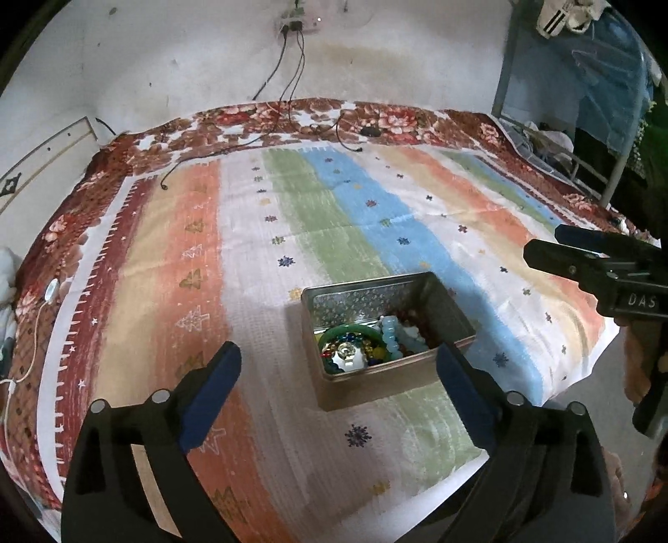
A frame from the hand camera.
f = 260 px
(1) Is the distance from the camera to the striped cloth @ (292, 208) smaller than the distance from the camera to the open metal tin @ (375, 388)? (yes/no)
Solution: no
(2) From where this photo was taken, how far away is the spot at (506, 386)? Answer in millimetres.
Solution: Somewhere near 227 millimetres.
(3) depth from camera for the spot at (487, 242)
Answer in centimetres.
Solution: Its depth is about 42.5 centimetres.
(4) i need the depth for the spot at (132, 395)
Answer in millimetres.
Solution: Maybe 177 millimetres.
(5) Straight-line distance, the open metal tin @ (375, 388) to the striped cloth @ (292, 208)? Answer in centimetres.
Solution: Estimated: 34.6 centimetres.
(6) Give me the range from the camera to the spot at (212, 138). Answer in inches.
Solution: 27.3 inches from the camera.
